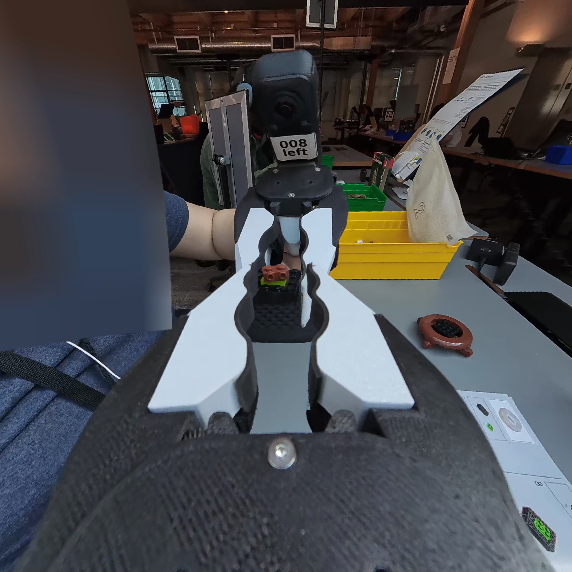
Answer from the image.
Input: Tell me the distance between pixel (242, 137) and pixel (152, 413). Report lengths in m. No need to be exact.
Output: 0.72 m
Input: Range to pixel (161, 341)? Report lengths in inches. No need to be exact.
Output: 3 in
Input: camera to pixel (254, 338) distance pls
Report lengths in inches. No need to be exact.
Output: 17 in
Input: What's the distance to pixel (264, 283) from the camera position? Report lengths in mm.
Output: 158 mm
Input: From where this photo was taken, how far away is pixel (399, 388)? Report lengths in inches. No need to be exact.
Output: 3 in
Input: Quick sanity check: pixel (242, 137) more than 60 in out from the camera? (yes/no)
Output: no
